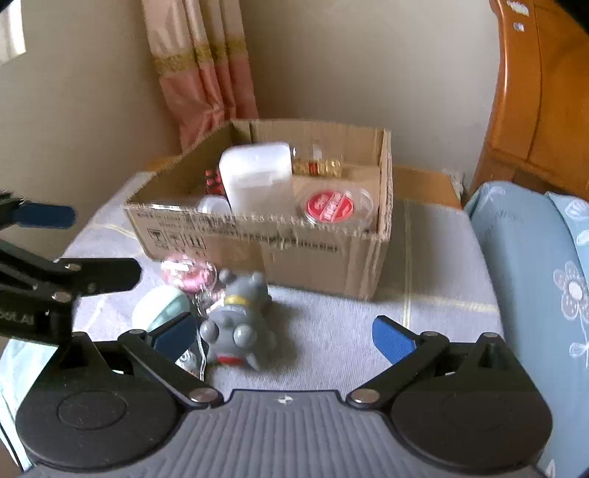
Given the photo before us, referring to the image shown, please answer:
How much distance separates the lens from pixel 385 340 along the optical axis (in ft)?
0.397

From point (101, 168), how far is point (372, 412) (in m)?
0.728

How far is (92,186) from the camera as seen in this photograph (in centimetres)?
53.4

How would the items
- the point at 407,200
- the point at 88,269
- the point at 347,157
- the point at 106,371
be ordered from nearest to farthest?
1. the point at 106,371
2. the point at 88,269
3. the point at 407,200
4. the point at 347,157

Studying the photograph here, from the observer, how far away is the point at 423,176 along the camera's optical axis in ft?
1.268

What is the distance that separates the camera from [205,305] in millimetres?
240

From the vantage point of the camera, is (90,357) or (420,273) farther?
(420,273)

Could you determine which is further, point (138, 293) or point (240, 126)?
point (240, 126)

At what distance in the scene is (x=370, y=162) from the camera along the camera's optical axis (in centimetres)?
38.8

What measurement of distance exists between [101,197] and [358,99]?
0.800 m

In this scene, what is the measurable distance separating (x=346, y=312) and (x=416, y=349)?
6.05 inches

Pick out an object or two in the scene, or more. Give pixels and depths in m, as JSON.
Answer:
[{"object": "cardboard box", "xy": [302, 254], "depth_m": 0.213}, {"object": "white container", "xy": [258, 177], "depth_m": 0.232}, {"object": "pink round trinket", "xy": [188, 274], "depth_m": 0.250}, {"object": "pink curtain", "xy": [206, 74], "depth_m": 0.544}, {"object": "red-lidded round case", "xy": [330, 207], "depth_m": 0.248}, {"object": "grey figurine", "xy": [239, 316], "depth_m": 0.192}]

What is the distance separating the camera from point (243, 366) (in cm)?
20.5

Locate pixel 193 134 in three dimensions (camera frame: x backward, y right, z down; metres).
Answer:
(-0.693, -0.259, -0.333)

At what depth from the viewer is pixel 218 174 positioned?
32.3cm

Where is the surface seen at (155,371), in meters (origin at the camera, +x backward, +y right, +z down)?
(-0.062, -0.035, 0.032)

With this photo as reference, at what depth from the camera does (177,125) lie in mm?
732

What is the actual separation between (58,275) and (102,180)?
2.073ft
